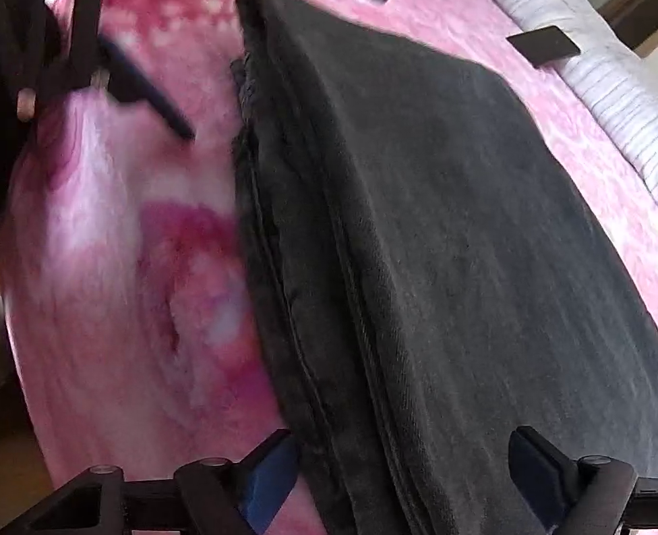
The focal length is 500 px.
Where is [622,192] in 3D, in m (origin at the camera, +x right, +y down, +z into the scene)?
(0.423, -0.119, 0.650)

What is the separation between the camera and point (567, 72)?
0.815 meters

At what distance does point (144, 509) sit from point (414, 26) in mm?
519

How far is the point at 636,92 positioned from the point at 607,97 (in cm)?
7.0

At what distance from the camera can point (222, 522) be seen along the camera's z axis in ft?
0.235

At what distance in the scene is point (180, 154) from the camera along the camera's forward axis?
0.706ft

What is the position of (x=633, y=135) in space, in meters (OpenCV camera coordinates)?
(0.531, -0.250, 0.771)

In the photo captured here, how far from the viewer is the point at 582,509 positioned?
0.223ft

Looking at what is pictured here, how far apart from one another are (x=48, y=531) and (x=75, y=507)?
0.050 ft

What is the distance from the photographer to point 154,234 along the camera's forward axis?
199 millimetres

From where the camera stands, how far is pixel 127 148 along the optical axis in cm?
21.3

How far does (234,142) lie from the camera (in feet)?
0.738

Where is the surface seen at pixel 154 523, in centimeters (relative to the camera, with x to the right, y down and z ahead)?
(-3.4, 4.6, 8.1)

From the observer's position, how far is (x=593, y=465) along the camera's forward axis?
83 mm

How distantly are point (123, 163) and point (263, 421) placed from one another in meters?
0.127

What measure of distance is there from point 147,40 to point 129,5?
0.035 metres

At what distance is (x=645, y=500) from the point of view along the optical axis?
2.80 inches
